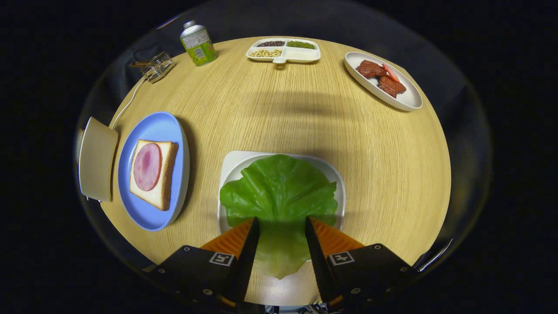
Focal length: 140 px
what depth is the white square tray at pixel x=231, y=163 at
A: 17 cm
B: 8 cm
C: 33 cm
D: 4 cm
A
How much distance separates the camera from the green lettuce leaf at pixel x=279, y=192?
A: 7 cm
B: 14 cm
B
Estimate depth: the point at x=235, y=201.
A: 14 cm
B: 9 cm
A
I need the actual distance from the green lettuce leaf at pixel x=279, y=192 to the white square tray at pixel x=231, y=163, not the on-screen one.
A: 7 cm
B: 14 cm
A
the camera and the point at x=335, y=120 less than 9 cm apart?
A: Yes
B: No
B
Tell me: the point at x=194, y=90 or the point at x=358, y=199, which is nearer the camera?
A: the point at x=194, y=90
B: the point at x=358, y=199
B
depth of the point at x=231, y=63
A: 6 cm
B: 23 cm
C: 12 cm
B
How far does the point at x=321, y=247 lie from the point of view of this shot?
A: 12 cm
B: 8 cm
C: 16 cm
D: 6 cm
B
